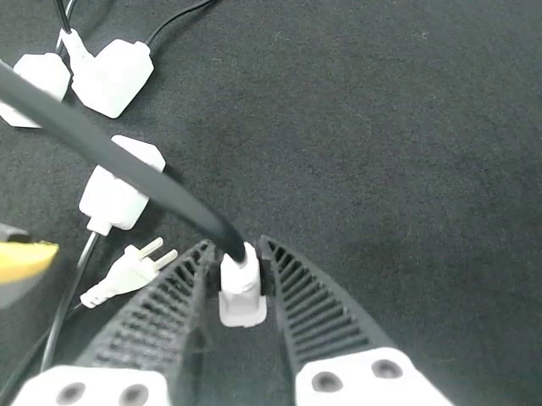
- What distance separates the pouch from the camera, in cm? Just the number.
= not in this picture
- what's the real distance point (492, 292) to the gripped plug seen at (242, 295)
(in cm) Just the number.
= 14.1
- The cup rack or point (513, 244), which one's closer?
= no cup rack visible
